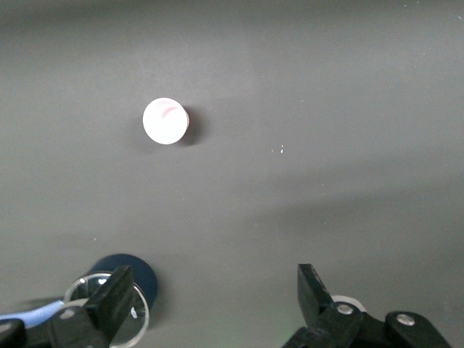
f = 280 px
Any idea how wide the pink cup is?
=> 7.9 cm.
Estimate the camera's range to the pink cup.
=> 48.9 cm.
